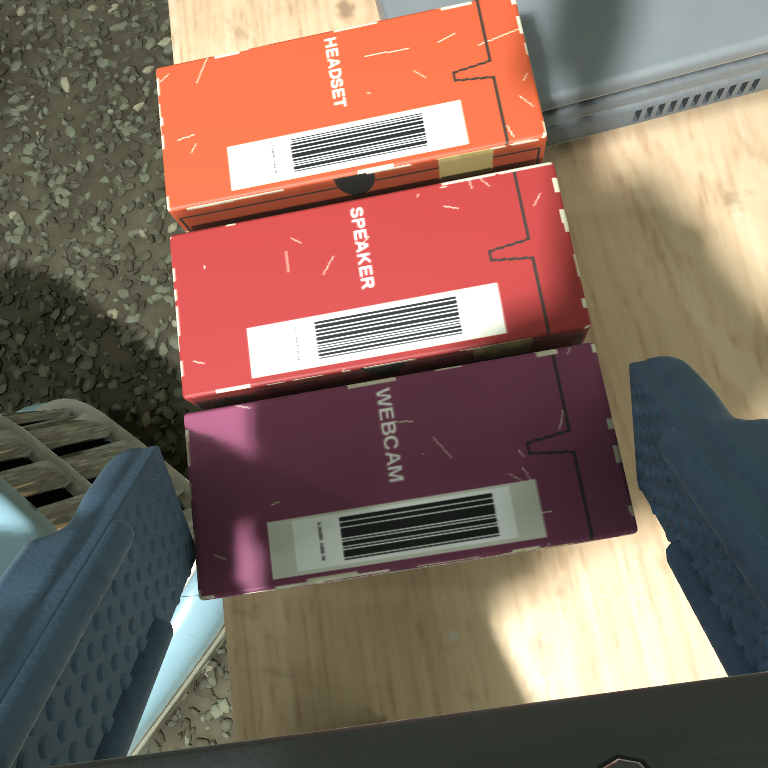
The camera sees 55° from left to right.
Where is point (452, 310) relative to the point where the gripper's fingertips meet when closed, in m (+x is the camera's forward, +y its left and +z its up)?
(0.007, -0.012, 0.032)

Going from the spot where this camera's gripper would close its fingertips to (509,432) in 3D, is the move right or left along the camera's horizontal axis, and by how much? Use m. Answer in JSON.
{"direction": "right", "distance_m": 0.023}

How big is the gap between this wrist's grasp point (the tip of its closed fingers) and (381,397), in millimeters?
15

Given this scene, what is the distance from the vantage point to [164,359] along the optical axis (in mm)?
1244

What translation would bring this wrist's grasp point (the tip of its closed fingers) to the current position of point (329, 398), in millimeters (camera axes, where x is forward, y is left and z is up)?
(5, 15, 13)

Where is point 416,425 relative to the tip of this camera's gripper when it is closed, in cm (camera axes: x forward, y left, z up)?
(0.2, -0.4, 0.8)

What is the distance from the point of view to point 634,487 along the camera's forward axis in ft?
0.860

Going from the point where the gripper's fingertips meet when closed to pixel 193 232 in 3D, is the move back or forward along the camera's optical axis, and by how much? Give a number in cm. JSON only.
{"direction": "forward", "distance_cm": 1.9}

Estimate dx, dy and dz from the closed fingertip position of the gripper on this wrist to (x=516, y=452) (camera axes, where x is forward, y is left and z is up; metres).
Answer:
(-0.002, -0.024, 0.002)

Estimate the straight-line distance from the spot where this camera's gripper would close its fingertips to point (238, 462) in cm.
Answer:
3.4

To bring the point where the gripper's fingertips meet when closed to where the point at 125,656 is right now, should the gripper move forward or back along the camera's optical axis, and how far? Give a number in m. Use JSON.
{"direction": "back", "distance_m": 0.030}

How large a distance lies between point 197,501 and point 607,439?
8.6cm

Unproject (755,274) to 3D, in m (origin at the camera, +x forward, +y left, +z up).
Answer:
(0.275, -0.139, 0.041)

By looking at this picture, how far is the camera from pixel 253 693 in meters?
0.261

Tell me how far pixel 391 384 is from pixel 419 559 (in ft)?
0.121

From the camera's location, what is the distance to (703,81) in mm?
270

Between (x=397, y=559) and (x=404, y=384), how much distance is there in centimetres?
3.6

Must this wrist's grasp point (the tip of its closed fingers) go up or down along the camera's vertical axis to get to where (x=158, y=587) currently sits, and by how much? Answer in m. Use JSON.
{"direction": "down", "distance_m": 0.022}

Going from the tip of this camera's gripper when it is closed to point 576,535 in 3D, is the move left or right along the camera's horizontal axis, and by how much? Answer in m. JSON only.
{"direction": "right", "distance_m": 0.035}

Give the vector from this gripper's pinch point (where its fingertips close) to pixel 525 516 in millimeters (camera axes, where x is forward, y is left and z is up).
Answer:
(-5, -25, -10)
